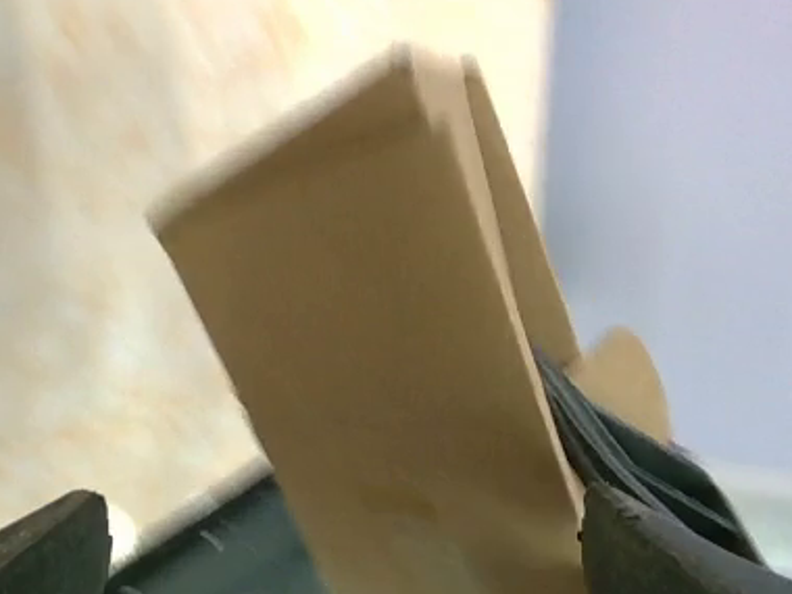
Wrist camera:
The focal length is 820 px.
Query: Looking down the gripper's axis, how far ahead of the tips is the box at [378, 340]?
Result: Approximately 2.5 cm.
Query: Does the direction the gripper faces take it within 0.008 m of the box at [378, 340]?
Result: nope
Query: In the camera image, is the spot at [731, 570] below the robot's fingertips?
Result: Yep.
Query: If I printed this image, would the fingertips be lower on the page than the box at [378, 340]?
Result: Yep.
